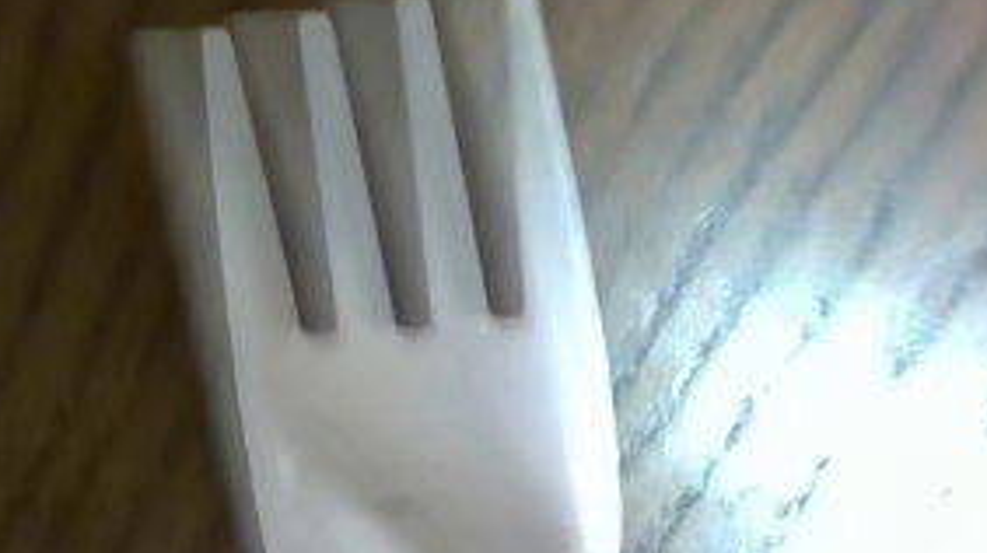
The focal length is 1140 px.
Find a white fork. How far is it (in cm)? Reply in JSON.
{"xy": [355, 124], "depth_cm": 7.1}
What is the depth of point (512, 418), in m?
0.078
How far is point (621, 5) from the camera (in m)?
0.069
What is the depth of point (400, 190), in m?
0.072
